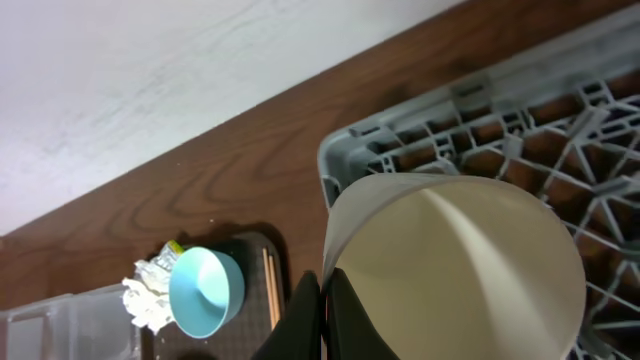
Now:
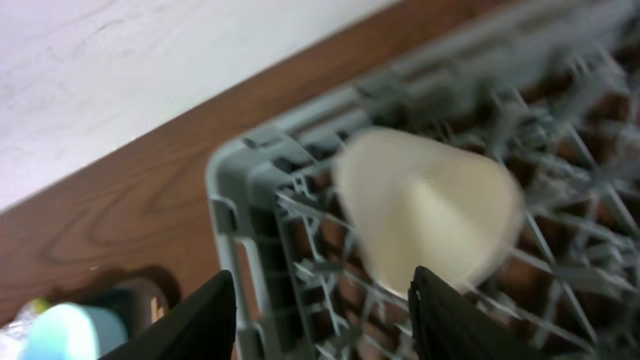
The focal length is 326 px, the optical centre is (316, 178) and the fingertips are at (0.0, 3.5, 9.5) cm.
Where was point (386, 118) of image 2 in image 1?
[472, 110]
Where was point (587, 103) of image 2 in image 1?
out of view
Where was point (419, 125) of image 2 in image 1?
[502, 115]
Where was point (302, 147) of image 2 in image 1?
[394, 134]
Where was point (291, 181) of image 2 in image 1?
[379, 160]
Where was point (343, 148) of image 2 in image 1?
[428, 134]
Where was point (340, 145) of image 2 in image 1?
[425, 131]
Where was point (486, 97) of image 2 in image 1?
[571, 89]
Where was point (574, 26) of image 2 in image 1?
out of view
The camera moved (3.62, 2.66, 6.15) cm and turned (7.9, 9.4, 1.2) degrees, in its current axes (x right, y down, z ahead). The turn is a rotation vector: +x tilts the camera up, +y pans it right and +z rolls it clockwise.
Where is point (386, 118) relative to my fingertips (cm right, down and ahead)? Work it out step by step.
Match in image 1: (472, 110)
Lens distortion: small
With the camera's turn undone = (472, 110) rotated by (-7.9, -9.4, -1.2) degrees = (407, 156)
Disparity in y = 156 − 118 = 38 px
Pixels from centre = 156 − 178 = -22 px
Depth = (focal length × move down − pixels from centre × move ahead) ÷ disparity = (326 × 2.66 − (-22) × 6.15) ÷ 38 = (867.16 − (-135.3)) ÷ 38 = 1002.46 ÷ 38 = 26.4 cm
Right of the camera = (x − centre x) × depth ÷ focal length = (386 − 316) × 26.4 ÷ 326 = 5.7 cm
Down from the camera = (y − centre y) × depth ÷ focal length = (118 − 178) × 26.4 ÷ 326 = -4.9 cm
Offset = (right, down, depth) − fingertips = (5.7, -4.9, 26.4) − (0.0, 3.5, 9.5) = (5.7, -8.4, 16.9) cm
Between the fingers? no
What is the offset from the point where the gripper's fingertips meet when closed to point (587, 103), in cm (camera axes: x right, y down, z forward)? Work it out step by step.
Match in image 1: out of view, so can't triangulate
Estimated depth ≈ 23.4 cm
Right of the camera ≈ 19.7 cm
Down from the camera ≈ -5.5 cm
Offset = (right, down, depth) − fingertips = (19.7, -5.5, 23.4) − (0.0, 3.5, 9.5) = (19.7, -9.0, 13.9) cm
Between the fingers? no
